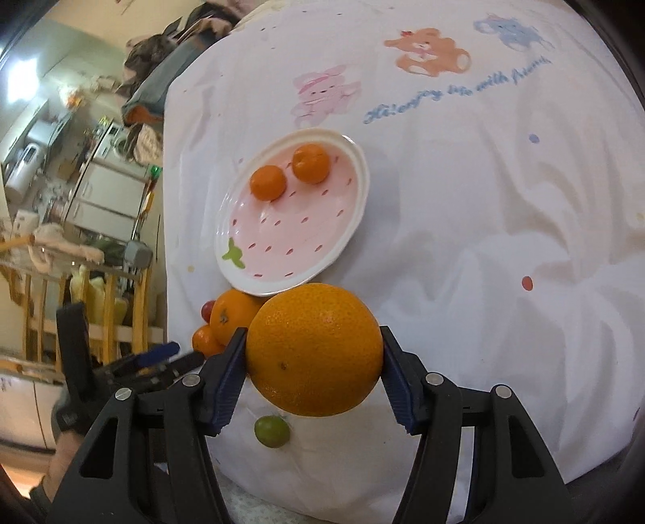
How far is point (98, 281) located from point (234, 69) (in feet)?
6.291

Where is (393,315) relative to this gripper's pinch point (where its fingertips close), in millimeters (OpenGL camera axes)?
(61, 0, -54)

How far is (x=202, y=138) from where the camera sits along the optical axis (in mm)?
409

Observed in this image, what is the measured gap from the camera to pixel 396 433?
14.4 centimetres

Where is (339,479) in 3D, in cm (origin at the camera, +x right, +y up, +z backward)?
(2.3, -18.1, -15.5)

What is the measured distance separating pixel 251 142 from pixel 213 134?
133mm

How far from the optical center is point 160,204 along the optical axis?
1.866 meters

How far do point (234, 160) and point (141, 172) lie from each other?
2708 millimetres

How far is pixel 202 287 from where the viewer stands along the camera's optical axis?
1.000ft

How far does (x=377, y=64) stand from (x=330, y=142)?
0.160 metres

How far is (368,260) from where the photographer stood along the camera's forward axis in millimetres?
204

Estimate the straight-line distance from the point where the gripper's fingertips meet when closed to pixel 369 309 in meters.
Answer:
0.080

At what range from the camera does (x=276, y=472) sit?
0.609 feet

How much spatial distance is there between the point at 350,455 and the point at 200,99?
64.9 centimetres

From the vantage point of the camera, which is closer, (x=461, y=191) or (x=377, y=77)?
(x=461, y=191)

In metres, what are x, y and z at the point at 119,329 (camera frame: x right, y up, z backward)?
(-1.260, -0.396, -1.218)

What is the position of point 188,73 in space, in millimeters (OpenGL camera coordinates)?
(-326, 509, -438)

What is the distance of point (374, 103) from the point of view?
0.237m

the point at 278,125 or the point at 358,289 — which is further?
the point at 278,125

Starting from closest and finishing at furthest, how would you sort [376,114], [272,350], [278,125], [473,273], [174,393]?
[174,393]
[272,350]
[473,273]
[376,114]
[278,125]

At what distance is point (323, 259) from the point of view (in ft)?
0.702

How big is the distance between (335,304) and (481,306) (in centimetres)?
12.0

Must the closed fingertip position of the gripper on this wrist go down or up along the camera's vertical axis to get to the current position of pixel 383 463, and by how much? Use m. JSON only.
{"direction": "down", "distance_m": 0.114}

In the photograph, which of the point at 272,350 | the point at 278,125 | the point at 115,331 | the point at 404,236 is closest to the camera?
the point at 272,350

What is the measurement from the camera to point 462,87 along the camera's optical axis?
179mm

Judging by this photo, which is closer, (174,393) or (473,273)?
(174,393)

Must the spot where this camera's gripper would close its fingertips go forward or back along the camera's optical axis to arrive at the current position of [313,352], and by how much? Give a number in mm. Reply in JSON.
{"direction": "back", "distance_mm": 41}
